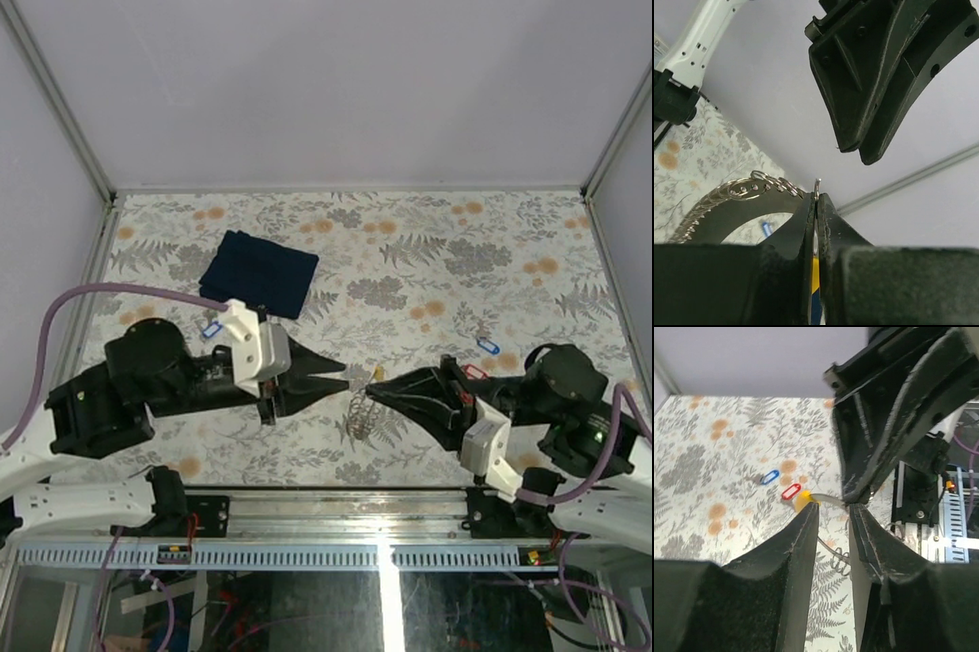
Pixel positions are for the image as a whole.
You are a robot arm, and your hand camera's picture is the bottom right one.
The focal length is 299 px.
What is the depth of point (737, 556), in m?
0.570
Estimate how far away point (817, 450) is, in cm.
71.5
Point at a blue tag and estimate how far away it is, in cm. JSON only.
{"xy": [770, 477], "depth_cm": 67.8}
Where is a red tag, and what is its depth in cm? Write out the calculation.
Location: (790, 490)
Endpoints: (783, 499), (799, 483)
Span in the image = √((799 - 783)² + (499 - 483)²) = 23 px
Real span ≈ 4.8 cm
Distance from the camera = focal length × real span / span in the image = 299 × 4.8 / 23 = 62.4 cm
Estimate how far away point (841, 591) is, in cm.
51.0
